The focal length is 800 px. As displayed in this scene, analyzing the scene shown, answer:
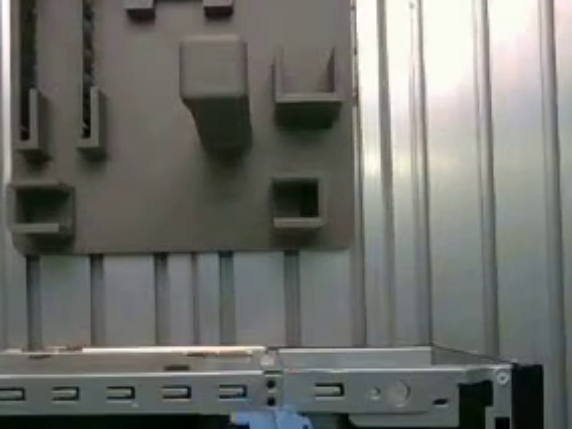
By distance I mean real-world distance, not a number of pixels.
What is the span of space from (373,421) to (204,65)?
16.6 centimetres

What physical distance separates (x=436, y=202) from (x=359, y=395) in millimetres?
209

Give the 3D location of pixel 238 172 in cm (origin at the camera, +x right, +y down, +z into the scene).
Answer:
(-2.9, -2.5, 48.4)

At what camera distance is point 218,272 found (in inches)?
18.91

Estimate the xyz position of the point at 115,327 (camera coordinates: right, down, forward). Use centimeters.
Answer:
(-10.4, 6.9, 47.5)

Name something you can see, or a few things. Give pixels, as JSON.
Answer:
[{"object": "grey fixture plate", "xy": [178, 71]}]

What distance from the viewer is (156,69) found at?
19.22 inches

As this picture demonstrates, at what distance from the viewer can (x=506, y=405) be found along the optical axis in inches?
12.25

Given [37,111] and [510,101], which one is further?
[510,101]

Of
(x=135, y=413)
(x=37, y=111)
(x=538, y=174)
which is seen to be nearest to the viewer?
(x=135, y=413)

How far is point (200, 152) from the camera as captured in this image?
0.485 m

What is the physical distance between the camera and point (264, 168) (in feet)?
1.590

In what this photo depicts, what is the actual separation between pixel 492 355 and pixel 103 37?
0.993 ft

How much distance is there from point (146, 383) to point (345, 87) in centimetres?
24.8

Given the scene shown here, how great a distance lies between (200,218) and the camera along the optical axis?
480 mm

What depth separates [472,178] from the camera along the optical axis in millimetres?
493

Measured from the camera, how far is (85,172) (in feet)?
1.572

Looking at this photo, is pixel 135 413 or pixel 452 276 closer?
pixel 135 413
